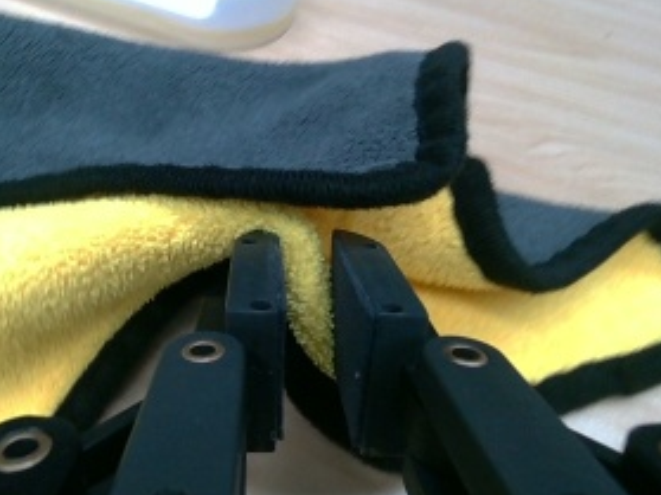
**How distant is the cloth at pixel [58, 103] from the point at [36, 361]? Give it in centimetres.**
About 9.8 cm

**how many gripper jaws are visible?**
Two jaws

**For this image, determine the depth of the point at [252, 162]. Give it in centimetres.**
About 13.4 cm

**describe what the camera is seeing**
A black two-jaw gripper is pinching a fold of a grey and yellow fuzzy cloth with black edging, over a light wood-grain surface with part of a pale translucent object at the top.

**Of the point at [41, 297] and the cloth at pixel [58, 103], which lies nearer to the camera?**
The point at [41, 297]

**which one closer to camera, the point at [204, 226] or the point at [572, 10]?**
The point at [204, 226]

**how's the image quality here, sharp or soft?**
It's a bit soft and low-res, but the scene is bright and easy to make out.

